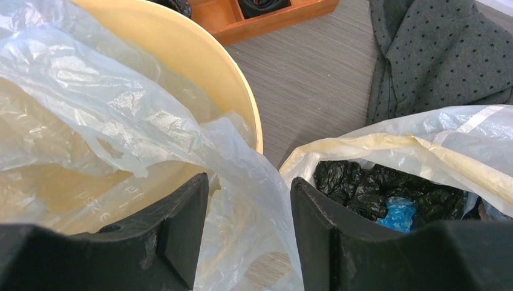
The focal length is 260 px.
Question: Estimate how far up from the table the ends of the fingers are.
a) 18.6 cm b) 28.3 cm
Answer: b

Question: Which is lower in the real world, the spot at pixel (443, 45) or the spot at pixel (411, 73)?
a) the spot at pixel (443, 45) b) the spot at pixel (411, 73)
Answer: b

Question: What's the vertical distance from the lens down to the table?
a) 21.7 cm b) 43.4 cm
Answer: b

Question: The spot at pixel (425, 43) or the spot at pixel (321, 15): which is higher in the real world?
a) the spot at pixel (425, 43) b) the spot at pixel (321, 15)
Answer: a

